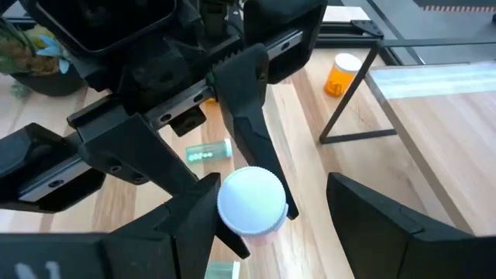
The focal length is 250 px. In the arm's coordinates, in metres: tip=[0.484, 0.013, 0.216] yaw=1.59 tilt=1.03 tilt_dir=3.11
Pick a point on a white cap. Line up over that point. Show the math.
White cap: at (252, 208)
Going straight down, the gripper lands at: (275, 183)
Offset right in the image ≈ -0.010 m
Offset up in the image ≈ -0.015 m
Image right, in the arm's axes = (cos(yaw), sin(yaw)) = (cos(1.59), sin(1.59)) = (-0.019, 1.000)
Image up, in the arm's axes = (-sin(yaw), cos(yaw)) = (-1.000, -0.019)
Move = offset right * image right + offset up * image up = -0.010 * (-0.019, 1.000) + (-0.015) * (-1.000, -0.019) = (0.015, -0.010) m
Target = tip + move = (0.484, 0.013) + (0.015, -0.010) = (0.499, 0.003) m
Distance to move = sqrt(0.015^2 + (-0.010)^2) = 0.018 m
Lined up before the move (within 0.02 m)? 0.018 < 0.02, so yes
